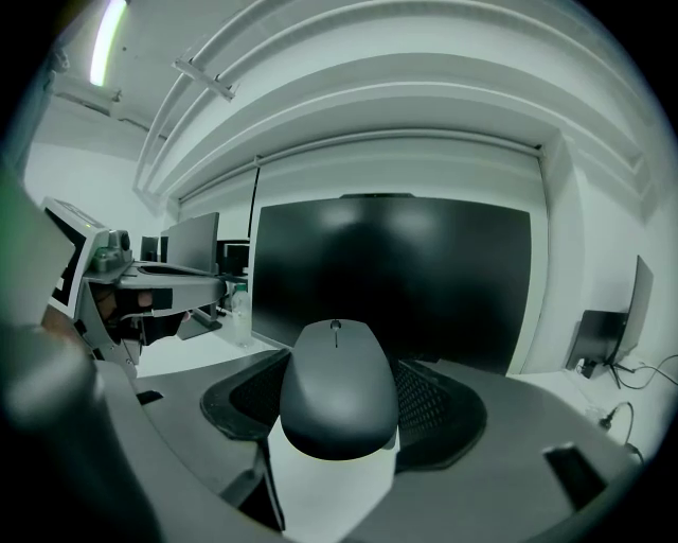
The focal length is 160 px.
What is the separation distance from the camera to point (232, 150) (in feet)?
2.598

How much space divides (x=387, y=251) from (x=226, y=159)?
1367mm

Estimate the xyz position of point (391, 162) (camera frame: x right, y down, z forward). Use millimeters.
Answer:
(244, -527, 662)

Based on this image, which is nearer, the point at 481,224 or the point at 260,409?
the point at 260,409

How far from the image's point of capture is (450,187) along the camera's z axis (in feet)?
1.913

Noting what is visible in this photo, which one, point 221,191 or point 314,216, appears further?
point 221,191

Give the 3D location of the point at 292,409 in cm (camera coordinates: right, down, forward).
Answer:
(-2.3, 6.6, 6.1)

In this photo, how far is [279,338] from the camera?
31.7 cm

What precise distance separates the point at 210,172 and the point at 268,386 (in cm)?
169.6

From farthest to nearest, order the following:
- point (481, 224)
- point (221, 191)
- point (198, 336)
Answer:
point (221, 191) → point (198, 336) → point (481, 224)

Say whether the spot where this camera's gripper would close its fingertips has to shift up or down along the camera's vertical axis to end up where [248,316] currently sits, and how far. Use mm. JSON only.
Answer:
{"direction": "down", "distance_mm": 90}

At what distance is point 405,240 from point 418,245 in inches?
0.87

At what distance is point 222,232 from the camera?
1.120 metres

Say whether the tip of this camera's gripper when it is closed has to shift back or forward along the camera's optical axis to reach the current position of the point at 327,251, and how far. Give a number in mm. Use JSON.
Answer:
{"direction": "forward", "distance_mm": 169}

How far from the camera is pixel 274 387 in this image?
70mm

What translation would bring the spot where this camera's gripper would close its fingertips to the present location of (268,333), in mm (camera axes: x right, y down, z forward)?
(-154, 84, 222)

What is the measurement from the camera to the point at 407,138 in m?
0.622

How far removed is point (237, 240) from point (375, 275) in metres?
1.151

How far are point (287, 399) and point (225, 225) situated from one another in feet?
4.758

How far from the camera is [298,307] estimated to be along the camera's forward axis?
29.8cm

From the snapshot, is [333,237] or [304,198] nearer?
[333,237]

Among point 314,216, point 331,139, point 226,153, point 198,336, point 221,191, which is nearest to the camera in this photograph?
point 314,216

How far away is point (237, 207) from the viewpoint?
1.037 meters

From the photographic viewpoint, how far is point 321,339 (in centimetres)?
9.5

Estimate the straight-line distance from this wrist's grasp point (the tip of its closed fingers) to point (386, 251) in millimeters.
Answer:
176

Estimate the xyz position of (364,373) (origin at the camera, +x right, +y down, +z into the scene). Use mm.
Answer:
(12, 49, 69)

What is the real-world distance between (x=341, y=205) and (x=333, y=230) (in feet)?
0.156
